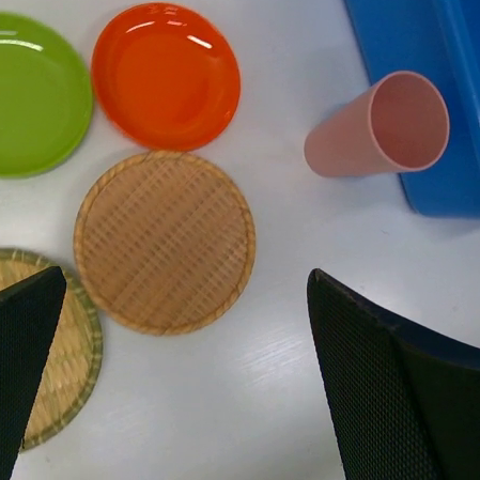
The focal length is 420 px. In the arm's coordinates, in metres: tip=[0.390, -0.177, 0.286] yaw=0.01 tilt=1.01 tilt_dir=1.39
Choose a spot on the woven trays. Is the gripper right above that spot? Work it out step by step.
Woven trays: pixel (165, 243)
Spot straight below the gripper: (115, 270)
Offset right in the picture: about 0.047 m
Offset up in the picture: about 0.027 m
Picture right, in the arm's axes = (cos(yaw), sin(yaw)) = (cos(0.01), sin(0.01)) = (1.000, 0.010)
Picture up, in the arm's axes = (-sin(yaw), cos(yaw)) = (-0.010, 1.000)
Move = offset right * picture right + offset up * picture up = 0.047 * (1.000, 0.010) + 0.027 * (-0.010, 1.000) = (0.047, 0.027) m
New position = tip + move = (0.390, -0.177) + (0.047, 0.027) = (0.437, -0.150) m
Distance to move = sqrt(0.047^2 + 0.027^2) = 0.054 m
Lined up (within 0.02 m)? 0.054 >= 0.02, so no
